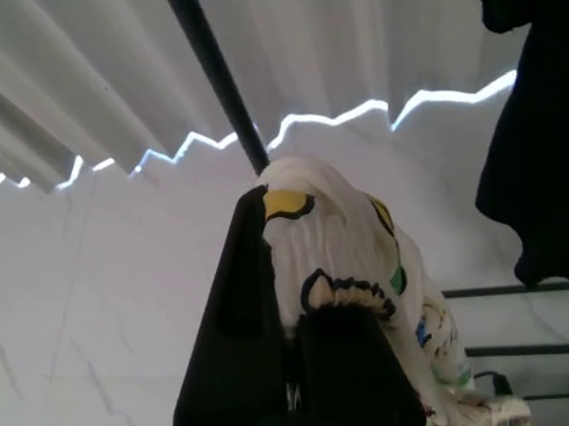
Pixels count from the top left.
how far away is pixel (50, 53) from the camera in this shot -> 1.12 m
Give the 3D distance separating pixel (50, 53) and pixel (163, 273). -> 0.71 m
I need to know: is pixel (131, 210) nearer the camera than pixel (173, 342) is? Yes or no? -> no
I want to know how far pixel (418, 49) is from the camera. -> 1.22 m
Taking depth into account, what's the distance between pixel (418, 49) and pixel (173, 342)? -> 1.07 m
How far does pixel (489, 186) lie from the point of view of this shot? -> 0.78 m
